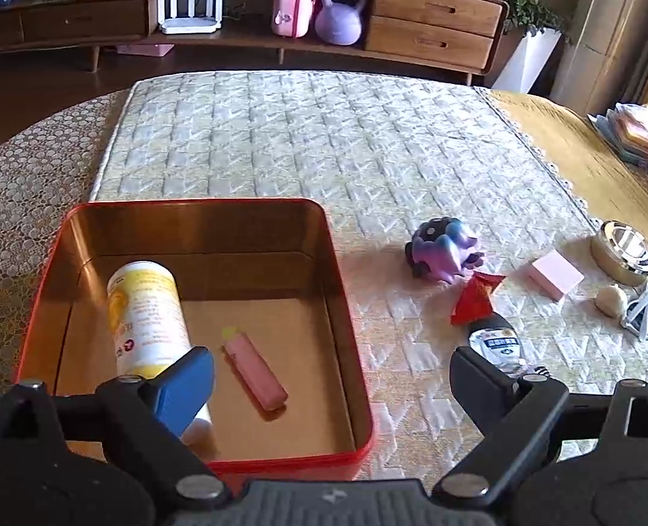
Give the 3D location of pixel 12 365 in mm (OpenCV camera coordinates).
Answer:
(-215, 73, 253)

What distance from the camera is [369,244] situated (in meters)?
0.373

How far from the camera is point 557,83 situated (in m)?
1.700

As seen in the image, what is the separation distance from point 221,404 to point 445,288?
19.1 cm

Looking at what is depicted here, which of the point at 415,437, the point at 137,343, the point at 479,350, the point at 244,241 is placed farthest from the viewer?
the point at 244,241

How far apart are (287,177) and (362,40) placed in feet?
4.478

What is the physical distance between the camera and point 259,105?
50.9 centimetres

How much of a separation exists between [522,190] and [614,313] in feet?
0.596

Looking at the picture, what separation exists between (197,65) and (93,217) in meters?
1.597

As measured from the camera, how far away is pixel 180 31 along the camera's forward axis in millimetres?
1505

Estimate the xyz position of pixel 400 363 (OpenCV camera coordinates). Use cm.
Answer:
(5.1, 6.8, 29.6)

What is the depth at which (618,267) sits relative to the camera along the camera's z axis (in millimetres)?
371

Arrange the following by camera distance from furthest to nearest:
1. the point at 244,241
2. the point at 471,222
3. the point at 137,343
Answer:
1. the point at 471,222
2. the point at 244,241
3. the point at 137,343

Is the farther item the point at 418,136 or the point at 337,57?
the point at 337,57

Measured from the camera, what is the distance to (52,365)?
0.780 ft

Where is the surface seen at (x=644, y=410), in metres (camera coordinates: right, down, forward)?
(0.067, 0.032, 0.074)

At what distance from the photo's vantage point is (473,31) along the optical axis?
1481mm

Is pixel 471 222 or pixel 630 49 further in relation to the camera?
pixel 630 49

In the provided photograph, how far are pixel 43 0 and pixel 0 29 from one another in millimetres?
245

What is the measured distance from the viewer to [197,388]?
0.123 metres

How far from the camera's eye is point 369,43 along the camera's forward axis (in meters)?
1.529

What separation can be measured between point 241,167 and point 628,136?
0.585 metres
